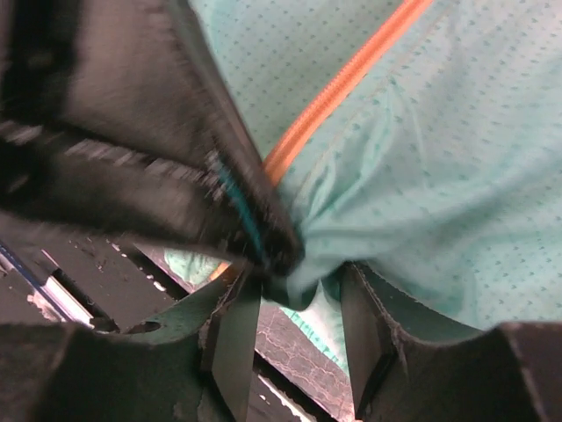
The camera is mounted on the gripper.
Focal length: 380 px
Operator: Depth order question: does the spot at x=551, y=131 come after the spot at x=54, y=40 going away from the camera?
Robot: Yes
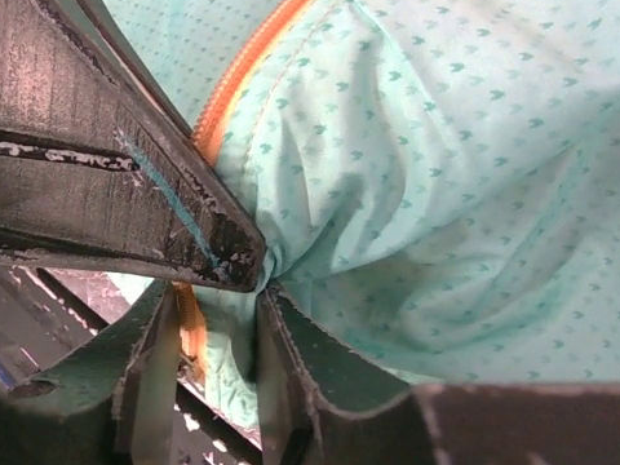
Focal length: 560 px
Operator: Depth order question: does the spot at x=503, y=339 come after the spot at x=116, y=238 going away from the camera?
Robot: Yes
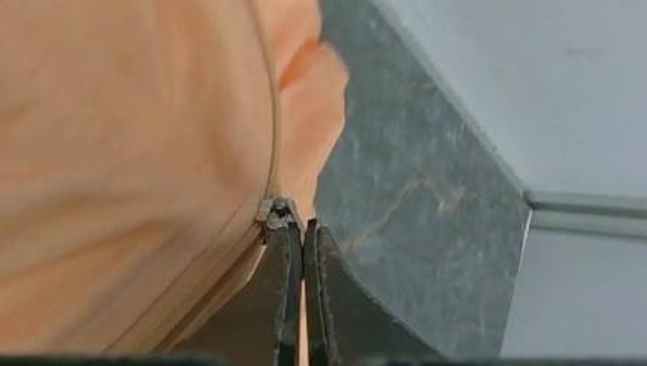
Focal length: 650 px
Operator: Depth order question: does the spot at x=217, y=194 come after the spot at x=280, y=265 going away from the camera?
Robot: Yes
